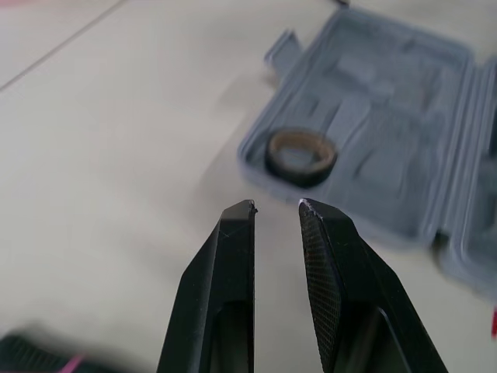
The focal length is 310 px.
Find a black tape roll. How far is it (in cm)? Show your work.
Pixel: (307, 176)
Endpoints: (267, 143), (331, 169)
Size in pixels = √((331 - 267)² + (169 - 143)²) = 69 px
Physical size ≈ 4.2 cm
Depth = focal length × physical size / size in pixels = 310 × 4.2 / 69 = 18.9 cm
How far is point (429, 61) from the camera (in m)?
0.257
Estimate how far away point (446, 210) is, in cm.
17.5
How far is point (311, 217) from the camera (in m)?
0.083
